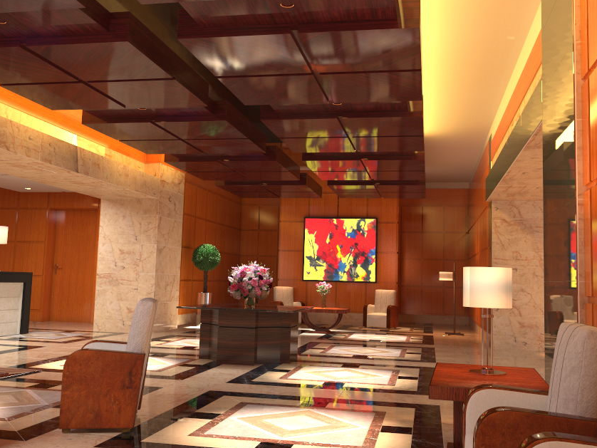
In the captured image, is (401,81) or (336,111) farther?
(336,111)

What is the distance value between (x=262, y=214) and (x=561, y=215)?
592 inches

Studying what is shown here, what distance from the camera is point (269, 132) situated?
13.1 m

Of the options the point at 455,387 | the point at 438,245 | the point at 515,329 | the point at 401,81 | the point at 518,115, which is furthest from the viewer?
the point at 438,245

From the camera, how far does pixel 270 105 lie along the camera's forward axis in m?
8.51

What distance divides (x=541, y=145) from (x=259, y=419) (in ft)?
14.4

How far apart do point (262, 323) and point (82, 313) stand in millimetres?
7931

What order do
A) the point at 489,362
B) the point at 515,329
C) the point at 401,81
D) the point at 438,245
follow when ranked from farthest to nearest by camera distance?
the point at 438,245 → the point at 515,329 → the point at 489,362 → the point at 401,81

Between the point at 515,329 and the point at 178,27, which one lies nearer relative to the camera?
the point at 178,27

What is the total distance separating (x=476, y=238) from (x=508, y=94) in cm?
584

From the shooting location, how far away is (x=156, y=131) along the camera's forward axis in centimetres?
938

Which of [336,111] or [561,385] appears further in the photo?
[336,111]

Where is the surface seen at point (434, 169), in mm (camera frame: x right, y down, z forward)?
(3620, -1444, 16772)

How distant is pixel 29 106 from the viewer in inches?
369

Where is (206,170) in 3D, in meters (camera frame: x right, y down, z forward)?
(-1.84, -1.07, 12.67)

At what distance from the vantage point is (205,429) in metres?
4.79

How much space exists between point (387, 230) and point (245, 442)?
12696 millimetres

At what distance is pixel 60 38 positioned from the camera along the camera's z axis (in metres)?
5.95

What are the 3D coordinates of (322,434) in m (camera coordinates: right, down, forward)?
(0.18, 1.58, 4.76)

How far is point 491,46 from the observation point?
7.99 meters

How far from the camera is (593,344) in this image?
2833mm

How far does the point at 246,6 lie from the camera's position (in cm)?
519

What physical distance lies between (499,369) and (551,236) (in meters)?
1.49
